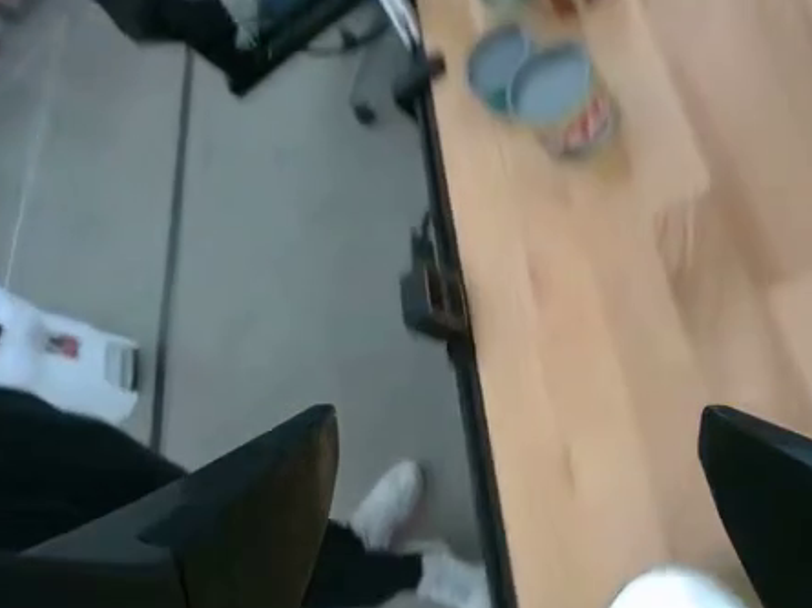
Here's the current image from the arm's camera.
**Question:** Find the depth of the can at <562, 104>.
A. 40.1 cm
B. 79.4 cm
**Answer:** A. 40.1 cm

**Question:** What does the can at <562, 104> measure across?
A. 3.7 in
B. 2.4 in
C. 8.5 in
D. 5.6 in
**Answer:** B. 2.4 in

